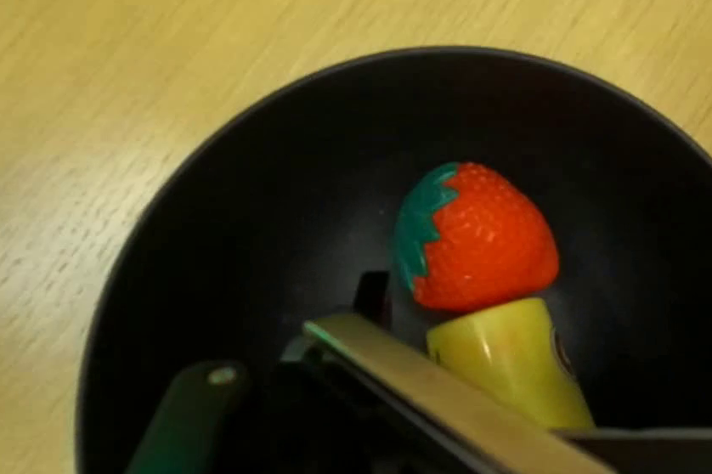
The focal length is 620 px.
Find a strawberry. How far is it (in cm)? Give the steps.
Position in the image: (476, 250)
Edges: (395, 257), (541, 213)
Apparent size = √((541 − 395)² + (257 − 213)²) = 152 px
Real size ≈ 4.6 cm
Depth = focal length × real size / apparent size = 620 × 4.6 / 152 = 18.8 cm
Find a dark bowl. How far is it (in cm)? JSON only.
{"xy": [260, 234], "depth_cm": 17.9}
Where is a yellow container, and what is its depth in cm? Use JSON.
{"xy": [498, 349], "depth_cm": 17.0}
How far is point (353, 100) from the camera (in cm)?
16.1
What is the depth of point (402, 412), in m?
0.088
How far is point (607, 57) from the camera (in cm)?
22.4
